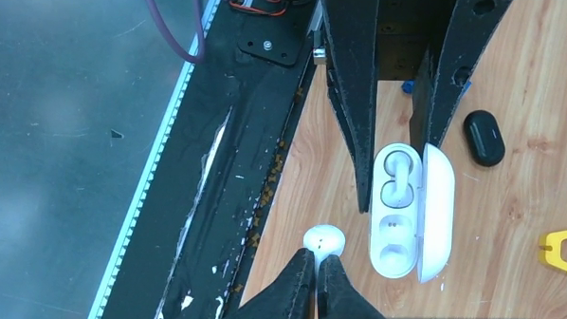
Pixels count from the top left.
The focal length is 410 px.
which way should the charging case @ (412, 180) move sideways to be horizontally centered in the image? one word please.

Left.

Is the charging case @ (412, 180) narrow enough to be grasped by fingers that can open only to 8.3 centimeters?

Yes.

